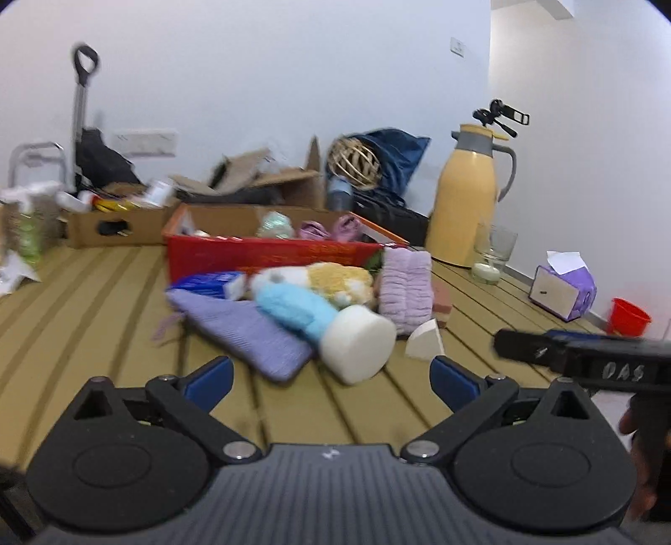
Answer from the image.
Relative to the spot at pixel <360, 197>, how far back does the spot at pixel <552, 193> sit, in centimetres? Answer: Looks like 80.6 cm.
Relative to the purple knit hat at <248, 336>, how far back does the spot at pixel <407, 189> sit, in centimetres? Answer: Looks like 107.8 cm.
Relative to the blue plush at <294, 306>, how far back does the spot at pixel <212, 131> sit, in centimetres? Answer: Looks like 70.3 cm.
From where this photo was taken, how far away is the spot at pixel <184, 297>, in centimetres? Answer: Roughly 26.1 cm from the viewpoint.
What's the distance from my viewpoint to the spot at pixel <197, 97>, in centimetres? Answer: Looks like 89.4 cm.
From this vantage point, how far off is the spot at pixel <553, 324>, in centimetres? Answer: 40.6 cm or so.
